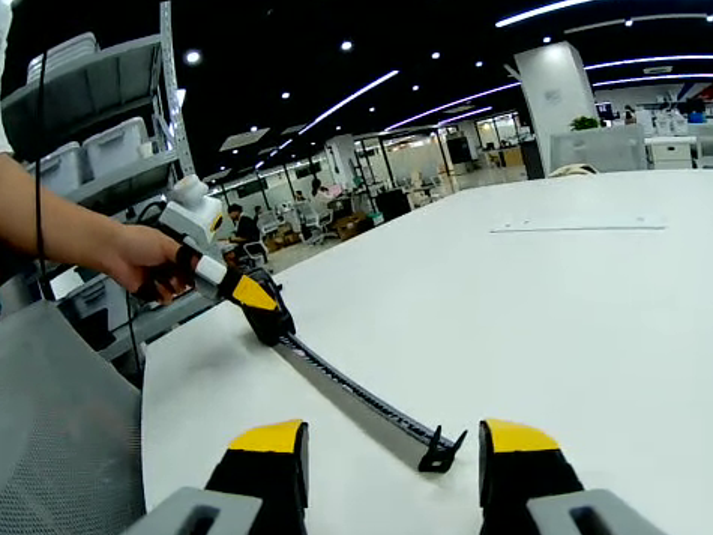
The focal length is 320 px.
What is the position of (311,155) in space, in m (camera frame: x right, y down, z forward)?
(-0.858, -2.040, 5.538)

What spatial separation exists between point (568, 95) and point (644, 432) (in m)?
5.684

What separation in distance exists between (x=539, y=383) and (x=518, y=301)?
0.118 metres

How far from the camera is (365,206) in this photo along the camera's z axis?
16.790ft

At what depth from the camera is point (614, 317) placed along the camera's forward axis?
0.181 metres

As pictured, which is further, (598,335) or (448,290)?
(448,290)

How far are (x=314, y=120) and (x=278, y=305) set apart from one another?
5.731m

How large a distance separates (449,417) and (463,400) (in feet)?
0.051

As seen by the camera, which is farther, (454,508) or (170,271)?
(170,271)

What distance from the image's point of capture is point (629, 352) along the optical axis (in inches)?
5.64

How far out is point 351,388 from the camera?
21.8 cm

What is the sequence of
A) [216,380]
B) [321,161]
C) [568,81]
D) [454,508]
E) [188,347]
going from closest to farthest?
[454,508], [216,380], [188,347], [568,81], [321,161]

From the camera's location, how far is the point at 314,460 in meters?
0.169

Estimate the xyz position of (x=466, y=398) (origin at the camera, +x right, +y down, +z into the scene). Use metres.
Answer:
(0.067, 0.083, 0.178)

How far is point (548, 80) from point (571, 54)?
67.9cm

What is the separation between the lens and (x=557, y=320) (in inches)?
8.40

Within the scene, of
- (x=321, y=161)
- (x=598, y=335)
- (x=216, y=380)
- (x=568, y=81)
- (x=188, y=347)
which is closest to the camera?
(x=598, y=335)

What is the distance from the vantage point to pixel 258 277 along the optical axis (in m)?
0.368

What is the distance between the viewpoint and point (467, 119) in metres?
4.913

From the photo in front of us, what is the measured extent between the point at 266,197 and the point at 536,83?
201.96 inches

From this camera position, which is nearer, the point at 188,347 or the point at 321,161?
the point at 188,347

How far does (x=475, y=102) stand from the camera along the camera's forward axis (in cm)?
478.6

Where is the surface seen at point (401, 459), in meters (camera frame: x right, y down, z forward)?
(0.022, 0.106, 0.151)
